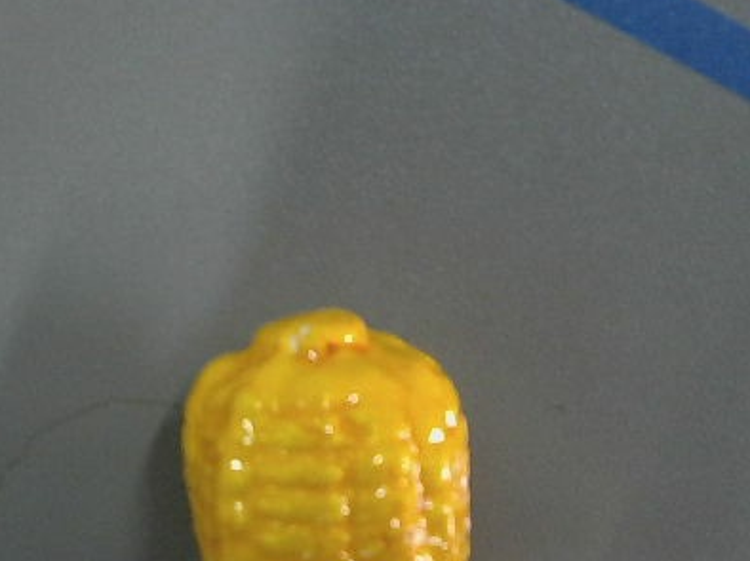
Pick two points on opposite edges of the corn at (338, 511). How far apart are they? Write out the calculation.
Physical size ≈ 3.8 cm
Edges: (193, 511), (467, 511)
Size in pixels = 467 − 193 = 274 px
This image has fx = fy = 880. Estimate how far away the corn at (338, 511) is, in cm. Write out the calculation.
Depth = focal length × physical size ÷ size in pixels = 880 × 3.8 ÷ 274 = 12.2 cm
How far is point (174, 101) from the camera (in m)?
0.15
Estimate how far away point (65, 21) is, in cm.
14.9
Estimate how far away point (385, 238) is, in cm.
15.1
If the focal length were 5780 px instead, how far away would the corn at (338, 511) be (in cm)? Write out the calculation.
Depth = focal length × physical size ÷ size in pixels = 5780 × 3.8 ÷ 274 = 80.2 cm
